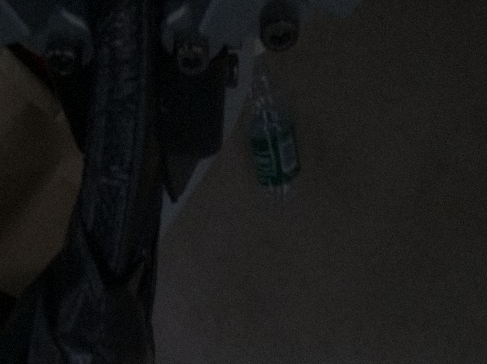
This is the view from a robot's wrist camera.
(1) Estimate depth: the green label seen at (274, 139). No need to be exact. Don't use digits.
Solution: Fifty-six centimetres
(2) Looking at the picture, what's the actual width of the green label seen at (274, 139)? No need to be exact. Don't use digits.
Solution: Six centimetres
